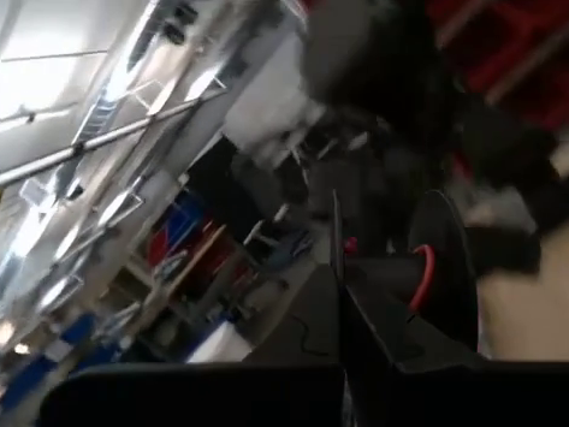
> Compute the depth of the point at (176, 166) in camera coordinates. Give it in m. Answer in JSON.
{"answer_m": 5.389}
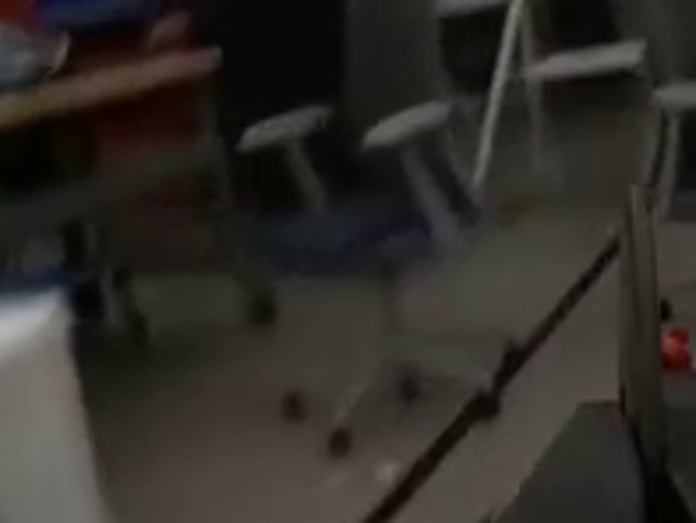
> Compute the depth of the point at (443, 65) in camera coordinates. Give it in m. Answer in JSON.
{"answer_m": 3.066}
